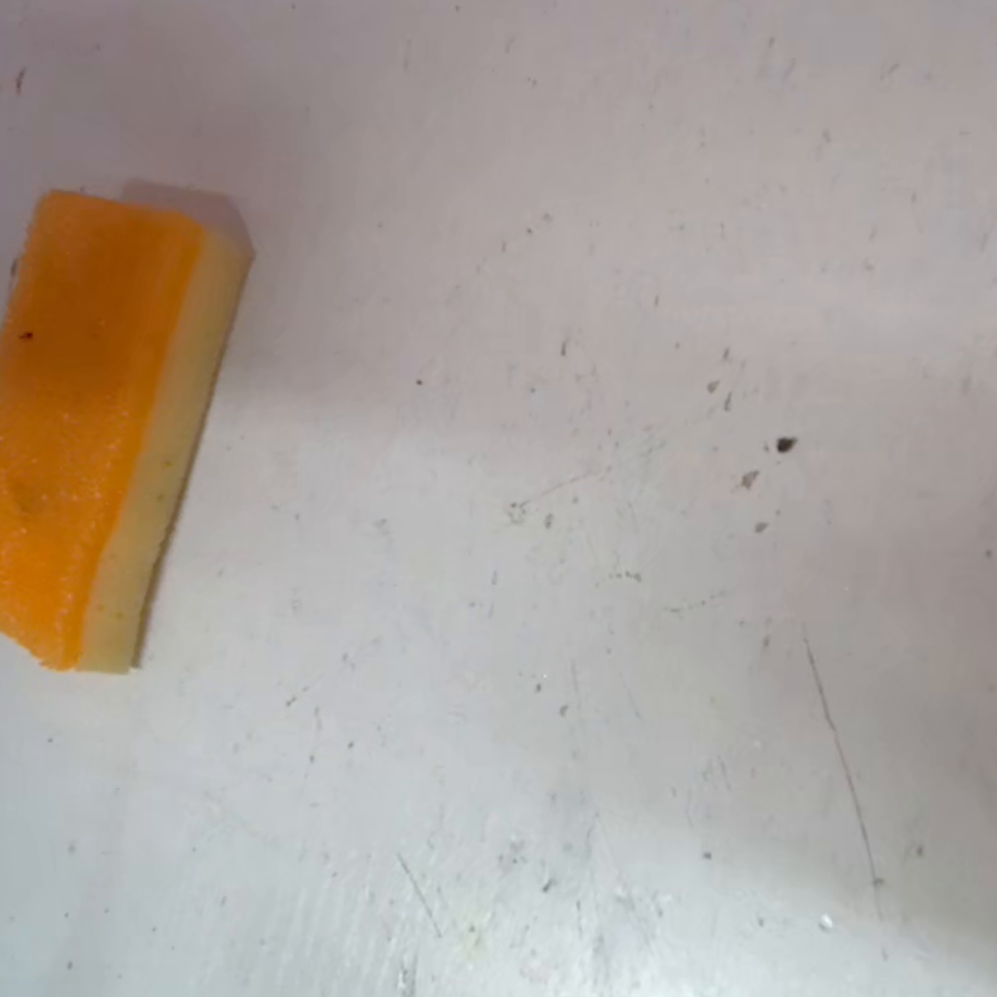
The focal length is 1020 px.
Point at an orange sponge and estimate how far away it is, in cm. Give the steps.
Pixel: (126, 297)
Endpoints: (24, 646), (150, 207)
Apparent size = sqrt((150 - 24)**2 + (646 - 207)**2) = 457 px
Real size ~ 11.5 cm
Depth = focal length * real size / apparent size = 1020 * 11.5 / 457 = 25.7 cm
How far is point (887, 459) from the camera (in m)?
0.190
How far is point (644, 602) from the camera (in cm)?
21.0
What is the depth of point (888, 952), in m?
0.180
